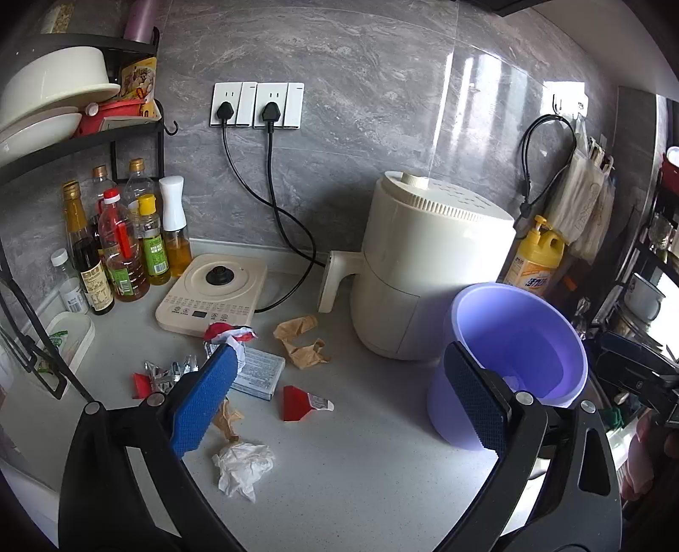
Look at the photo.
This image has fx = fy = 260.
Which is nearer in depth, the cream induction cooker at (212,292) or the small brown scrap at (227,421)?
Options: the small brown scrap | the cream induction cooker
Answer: the small brown scrap
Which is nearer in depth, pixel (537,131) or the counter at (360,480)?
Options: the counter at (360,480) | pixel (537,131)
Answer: the counter at (360,480)
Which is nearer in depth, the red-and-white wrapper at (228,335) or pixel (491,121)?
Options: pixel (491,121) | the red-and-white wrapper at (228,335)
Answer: the red-and-white wrapper at (228,335)
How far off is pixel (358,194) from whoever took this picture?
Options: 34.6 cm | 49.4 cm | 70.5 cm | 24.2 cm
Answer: 49.4 cm
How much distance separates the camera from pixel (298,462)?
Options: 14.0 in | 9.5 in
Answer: 9.5 in
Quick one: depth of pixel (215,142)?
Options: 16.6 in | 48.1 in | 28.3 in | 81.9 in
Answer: 16.6 in
